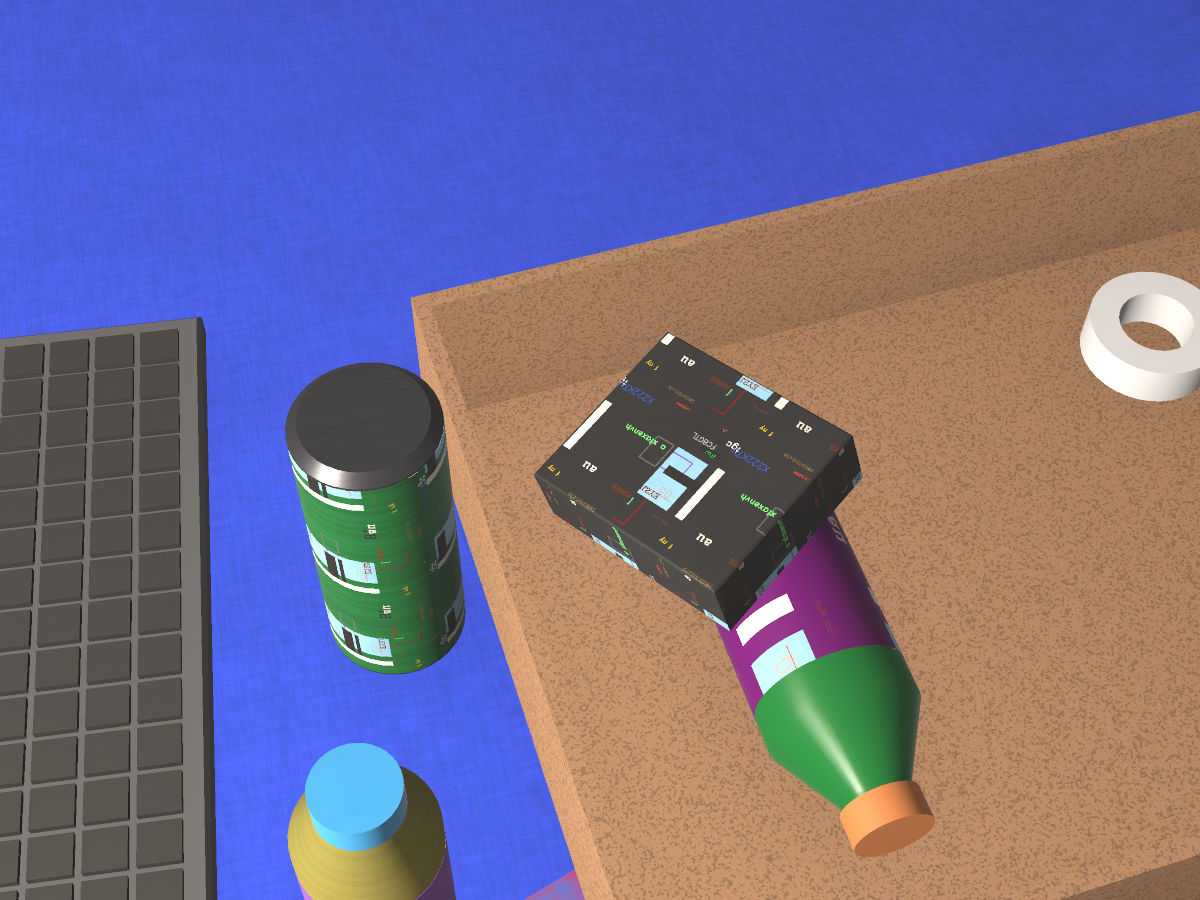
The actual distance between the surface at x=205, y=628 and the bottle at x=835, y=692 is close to 24 centimeters.
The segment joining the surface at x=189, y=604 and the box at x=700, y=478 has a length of 21 centimeters.
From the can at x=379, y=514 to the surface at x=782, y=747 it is 16 centimeters.
